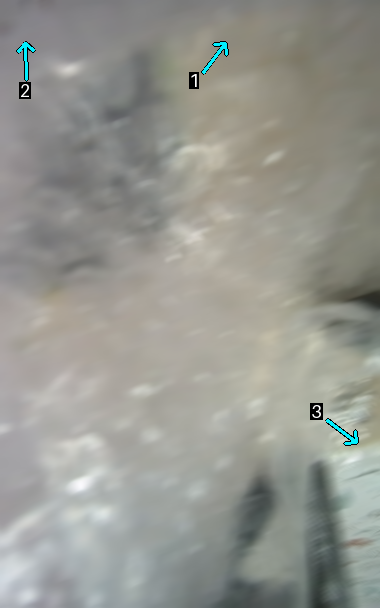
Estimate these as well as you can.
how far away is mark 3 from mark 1 0.177 metres.
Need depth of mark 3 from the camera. 0.154 metres.
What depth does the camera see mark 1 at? 0.074 metres.
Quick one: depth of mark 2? 0.076 metres.
